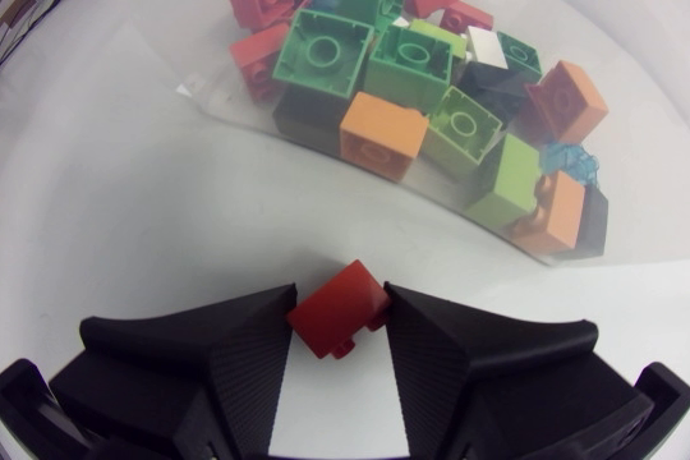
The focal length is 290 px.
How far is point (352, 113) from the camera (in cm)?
8.8
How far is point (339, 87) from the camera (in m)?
0.077
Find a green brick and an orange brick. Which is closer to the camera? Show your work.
Green brick: at (327, 40), depth ≈ 5.9 cm
Orange brick: at (385, 127), depth ≈ 8.7 cm
Comparison: 5.9 < 8.7
Closer: green brick
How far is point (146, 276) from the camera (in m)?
0.119
